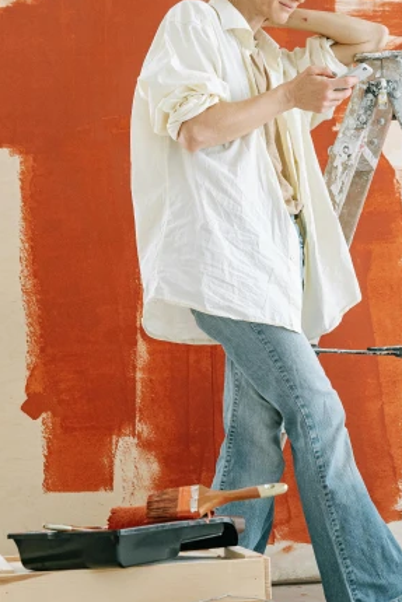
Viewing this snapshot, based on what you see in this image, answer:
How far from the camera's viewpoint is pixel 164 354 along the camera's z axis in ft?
9.47

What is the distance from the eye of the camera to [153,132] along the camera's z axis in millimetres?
2244

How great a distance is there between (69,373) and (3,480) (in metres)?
0.30

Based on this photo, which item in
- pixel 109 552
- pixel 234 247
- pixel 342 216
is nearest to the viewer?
pixel 109 552

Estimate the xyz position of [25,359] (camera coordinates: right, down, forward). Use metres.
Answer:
(-0.42, 0.14, 2.84)

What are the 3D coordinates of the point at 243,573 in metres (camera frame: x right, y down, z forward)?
(0.06, 0.41, 1.82)

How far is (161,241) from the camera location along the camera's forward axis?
2.20 m

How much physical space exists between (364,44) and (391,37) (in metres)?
0.44

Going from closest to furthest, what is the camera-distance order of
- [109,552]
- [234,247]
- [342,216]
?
[109,552]
[234,247]
[342,216]

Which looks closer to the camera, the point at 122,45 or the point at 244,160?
the point at 244,160

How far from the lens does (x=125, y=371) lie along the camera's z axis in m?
2.87

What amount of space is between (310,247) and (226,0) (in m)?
0.53

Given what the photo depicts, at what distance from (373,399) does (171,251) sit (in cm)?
98

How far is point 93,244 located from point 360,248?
67 cm

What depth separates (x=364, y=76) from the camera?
2.43 m

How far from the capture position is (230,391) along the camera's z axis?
2390 mm

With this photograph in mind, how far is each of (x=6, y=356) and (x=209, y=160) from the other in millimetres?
888

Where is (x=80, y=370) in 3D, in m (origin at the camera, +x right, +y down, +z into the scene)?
(-0.29, 0.17, 2.85)

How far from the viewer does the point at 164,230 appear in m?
2.21

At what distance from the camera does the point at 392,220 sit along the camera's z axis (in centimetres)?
298

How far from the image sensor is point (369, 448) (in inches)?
117

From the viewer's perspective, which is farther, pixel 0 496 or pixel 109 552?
pixel 0 496

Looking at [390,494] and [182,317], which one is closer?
[182,317]
